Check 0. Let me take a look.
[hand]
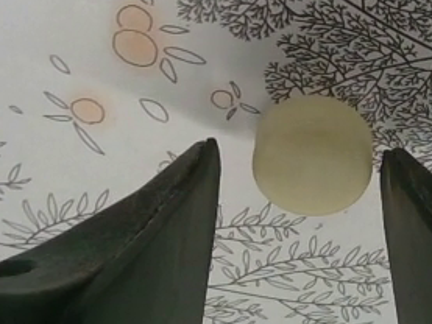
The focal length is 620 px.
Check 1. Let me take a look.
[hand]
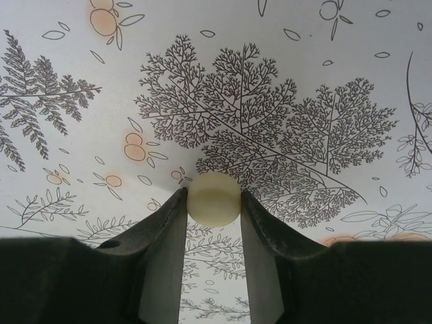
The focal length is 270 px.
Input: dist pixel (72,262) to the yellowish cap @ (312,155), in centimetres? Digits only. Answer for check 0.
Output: 7.3
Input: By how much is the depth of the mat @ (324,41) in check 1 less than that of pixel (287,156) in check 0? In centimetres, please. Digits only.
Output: 3.8
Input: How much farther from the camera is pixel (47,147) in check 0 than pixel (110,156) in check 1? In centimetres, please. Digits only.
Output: 3.6
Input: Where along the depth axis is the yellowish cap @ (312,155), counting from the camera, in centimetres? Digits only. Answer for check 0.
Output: 14.1
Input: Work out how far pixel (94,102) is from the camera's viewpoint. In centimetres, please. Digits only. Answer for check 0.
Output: 16.2
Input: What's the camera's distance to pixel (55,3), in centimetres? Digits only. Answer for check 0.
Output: 14.6
